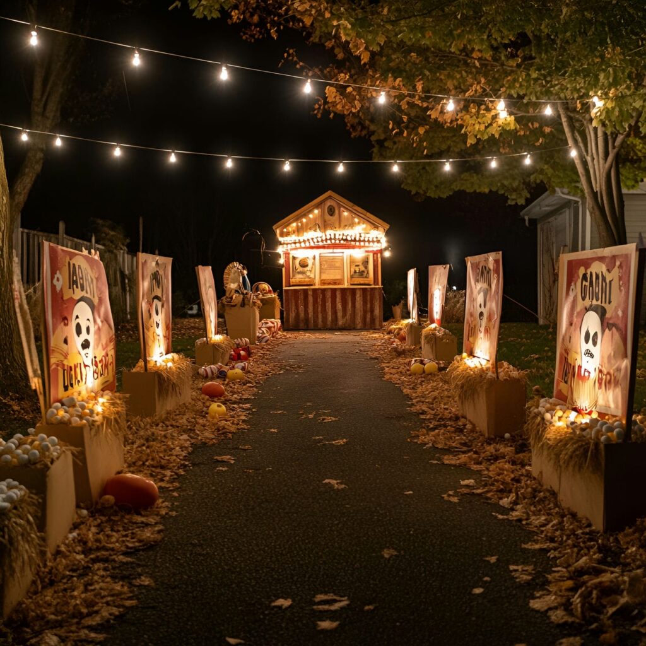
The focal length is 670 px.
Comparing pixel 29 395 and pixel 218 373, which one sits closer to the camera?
pixel 29 395

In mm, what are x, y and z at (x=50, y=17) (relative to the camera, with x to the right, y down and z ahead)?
(-5316, -5969, 13078)

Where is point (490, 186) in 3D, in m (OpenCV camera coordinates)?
(4.99, -4.07, 19.95)

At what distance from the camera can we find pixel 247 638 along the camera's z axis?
3.00 m

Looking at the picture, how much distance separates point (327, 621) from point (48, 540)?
166 cm

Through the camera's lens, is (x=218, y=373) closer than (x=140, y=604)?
No

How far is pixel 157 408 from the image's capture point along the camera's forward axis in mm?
7293

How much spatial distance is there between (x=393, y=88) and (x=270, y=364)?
6793 mm

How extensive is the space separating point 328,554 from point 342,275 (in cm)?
1743

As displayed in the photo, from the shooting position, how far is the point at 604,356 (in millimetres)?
4793

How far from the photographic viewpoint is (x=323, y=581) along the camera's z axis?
11.7 ft

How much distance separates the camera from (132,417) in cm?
721

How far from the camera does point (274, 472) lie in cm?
563

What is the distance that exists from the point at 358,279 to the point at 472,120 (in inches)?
343

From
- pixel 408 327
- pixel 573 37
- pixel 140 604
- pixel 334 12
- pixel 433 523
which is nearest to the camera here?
pixel 140 604

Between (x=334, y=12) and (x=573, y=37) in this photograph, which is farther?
(x=334, y=12)

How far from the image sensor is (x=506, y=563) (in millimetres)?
3770

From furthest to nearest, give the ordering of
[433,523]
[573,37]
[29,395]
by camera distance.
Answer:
[573,37] → [29,395] → [433,523]

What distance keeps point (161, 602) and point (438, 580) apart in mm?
1437

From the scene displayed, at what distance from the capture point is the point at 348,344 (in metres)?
16.1

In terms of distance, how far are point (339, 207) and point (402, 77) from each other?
25.6 ft

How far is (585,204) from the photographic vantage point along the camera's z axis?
60.6 feet

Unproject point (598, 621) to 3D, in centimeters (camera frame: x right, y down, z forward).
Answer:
(127, 138, 309)
